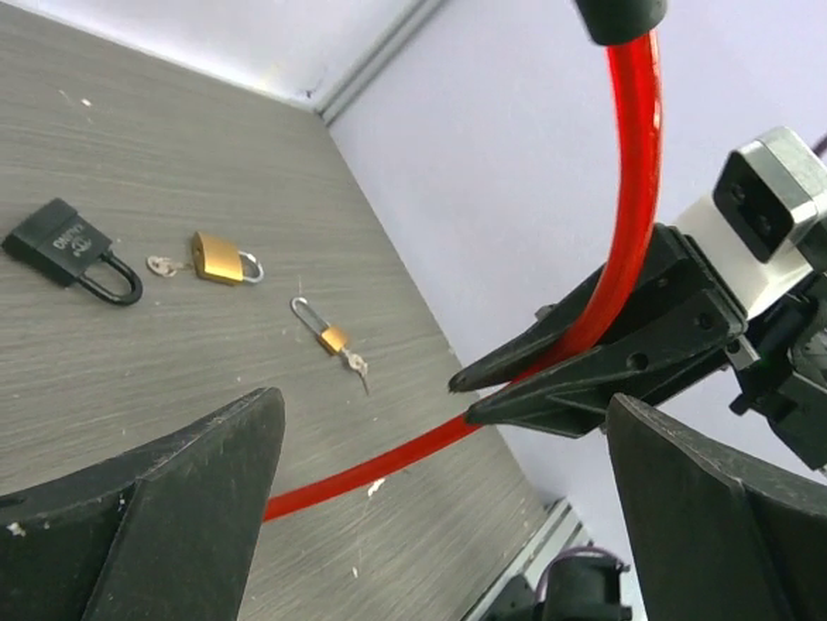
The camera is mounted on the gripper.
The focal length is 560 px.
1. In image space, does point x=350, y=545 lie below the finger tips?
yes
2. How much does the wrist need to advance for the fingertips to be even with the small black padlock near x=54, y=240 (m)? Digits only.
0.221
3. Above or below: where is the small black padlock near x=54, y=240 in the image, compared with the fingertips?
above
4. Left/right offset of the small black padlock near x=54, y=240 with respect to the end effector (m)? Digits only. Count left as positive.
0.282
